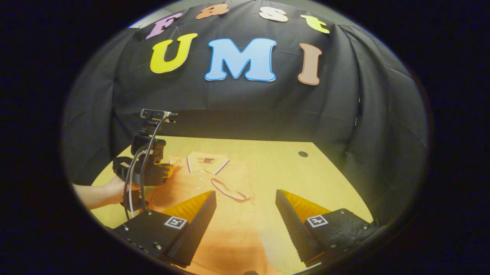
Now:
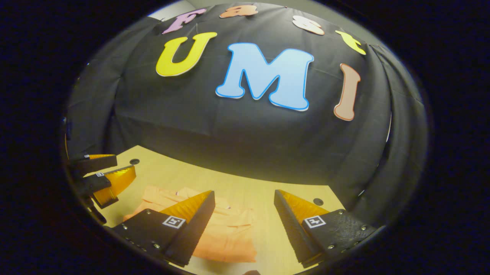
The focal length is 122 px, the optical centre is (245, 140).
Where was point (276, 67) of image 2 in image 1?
[247, 53]
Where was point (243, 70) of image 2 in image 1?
[223, 59]
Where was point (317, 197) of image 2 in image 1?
[301, 150]
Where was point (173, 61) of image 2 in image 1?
[165, 60]
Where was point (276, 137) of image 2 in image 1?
[255, 103]
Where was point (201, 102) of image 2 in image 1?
[195, 87]
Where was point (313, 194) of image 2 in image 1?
[298, 148]
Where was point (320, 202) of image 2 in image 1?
[305, 154]
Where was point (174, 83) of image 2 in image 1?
[169, 76]
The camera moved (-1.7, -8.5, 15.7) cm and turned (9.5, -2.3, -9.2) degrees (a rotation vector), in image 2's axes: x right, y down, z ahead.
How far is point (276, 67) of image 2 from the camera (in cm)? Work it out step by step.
Match in image 1: (247, 53)
Lens distortion: too large to triangulate
Depth by eye ≈ 37.0 cm
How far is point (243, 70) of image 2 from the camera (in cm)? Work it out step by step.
Match in image 1: (223, 59)
Lens distortion: too large to triangulate
Depth by eye ≈ 38.7 cm
